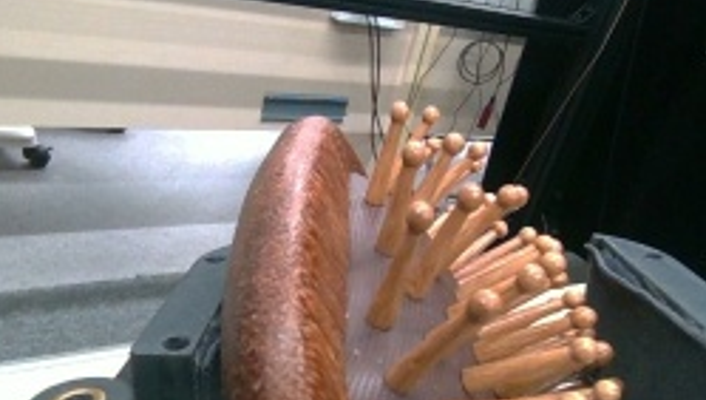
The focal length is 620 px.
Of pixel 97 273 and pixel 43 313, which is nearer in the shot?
pixel 43 313

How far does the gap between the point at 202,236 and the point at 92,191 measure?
33.1 cm

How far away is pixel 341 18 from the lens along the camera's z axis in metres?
1.341

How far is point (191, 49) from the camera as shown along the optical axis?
1.249 meters

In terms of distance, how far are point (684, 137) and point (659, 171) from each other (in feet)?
0.305

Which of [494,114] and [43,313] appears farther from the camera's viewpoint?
[494,114]

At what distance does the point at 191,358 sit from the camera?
0.074 m

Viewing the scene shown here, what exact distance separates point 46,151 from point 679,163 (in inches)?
62.71

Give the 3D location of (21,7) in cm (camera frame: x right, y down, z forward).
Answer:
(-56.3, -32.5, 107.5)

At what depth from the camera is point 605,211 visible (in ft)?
4.881

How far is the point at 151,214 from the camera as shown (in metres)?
1.600

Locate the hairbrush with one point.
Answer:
(290, 336)

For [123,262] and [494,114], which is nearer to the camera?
[123,262]

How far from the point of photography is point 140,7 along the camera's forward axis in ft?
3.806

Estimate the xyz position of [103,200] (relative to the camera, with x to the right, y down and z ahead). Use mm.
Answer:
(-644, 2, 1600)

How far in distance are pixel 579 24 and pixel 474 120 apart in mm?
469

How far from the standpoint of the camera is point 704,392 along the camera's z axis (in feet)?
0.247

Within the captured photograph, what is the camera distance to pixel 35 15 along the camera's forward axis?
42.99 inches
